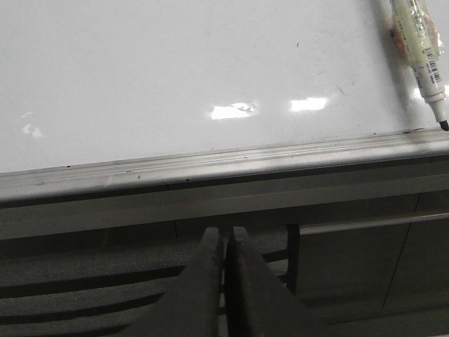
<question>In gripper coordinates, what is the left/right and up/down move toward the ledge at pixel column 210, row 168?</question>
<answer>0.008 metres left, then 0.026 metres down.</answer>
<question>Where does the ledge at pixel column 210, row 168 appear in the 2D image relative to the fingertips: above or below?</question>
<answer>Above.</answer>
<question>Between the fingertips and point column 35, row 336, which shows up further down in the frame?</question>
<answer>Point column 35, row 336.</answer>
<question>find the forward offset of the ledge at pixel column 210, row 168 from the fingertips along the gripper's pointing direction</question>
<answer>0.133 metres forward.</answer>
